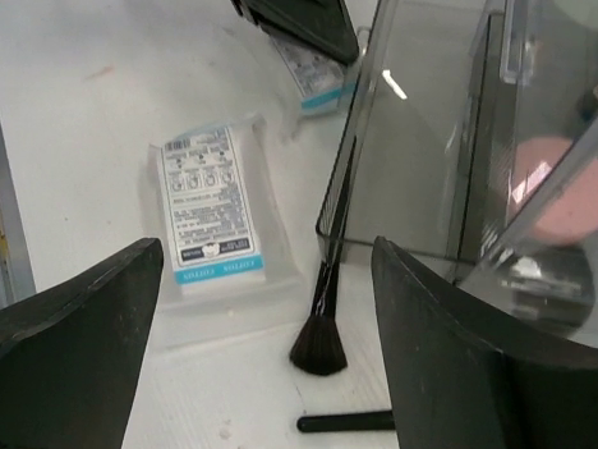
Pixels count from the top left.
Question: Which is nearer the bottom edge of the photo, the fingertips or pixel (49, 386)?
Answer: Pixel (49, 386) is closer to the bottom edge than the fingertips.

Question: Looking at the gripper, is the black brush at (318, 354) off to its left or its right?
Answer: Easy: right.

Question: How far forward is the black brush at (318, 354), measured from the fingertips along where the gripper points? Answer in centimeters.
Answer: Around 5.0 centimeters forward.

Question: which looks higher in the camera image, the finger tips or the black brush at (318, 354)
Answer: The finger tips are higher in the camera image.

